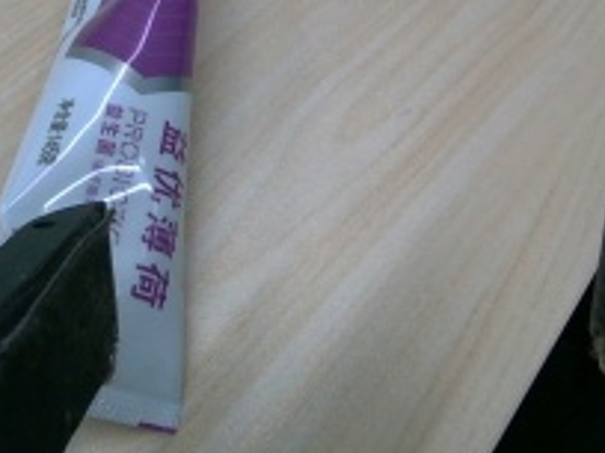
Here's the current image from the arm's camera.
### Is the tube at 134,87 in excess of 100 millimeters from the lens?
yes

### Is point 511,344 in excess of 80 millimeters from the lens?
yes

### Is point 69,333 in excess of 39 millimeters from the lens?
yes

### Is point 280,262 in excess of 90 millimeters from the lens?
yes

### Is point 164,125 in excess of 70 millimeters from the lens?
yes

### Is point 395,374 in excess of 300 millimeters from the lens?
no

